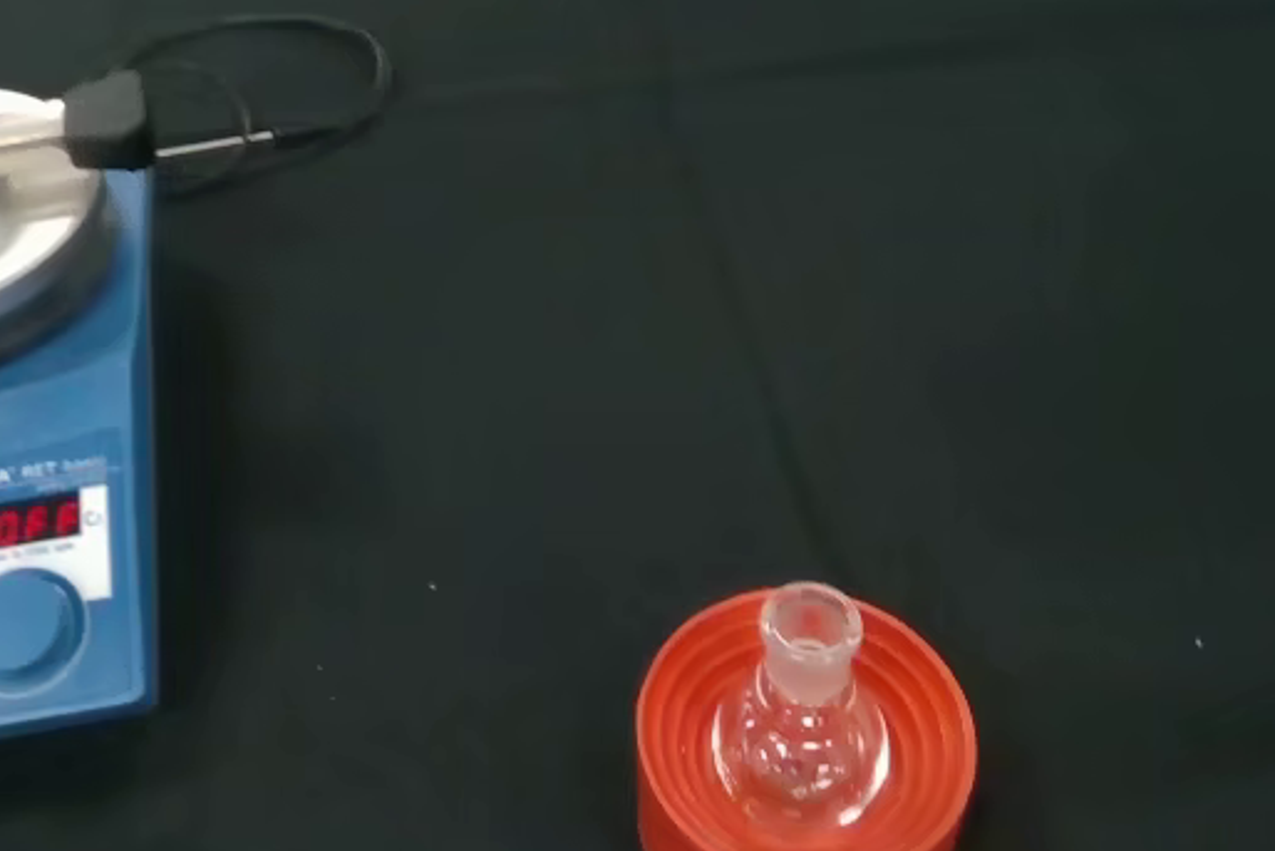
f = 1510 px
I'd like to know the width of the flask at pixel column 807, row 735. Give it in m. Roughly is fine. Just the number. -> 0.05
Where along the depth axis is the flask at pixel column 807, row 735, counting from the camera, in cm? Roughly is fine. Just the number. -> 42
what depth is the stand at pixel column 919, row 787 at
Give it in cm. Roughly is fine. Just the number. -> 42
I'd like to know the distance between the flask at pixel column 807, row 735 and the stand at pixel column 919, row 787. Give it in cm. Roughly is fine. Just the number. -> 4
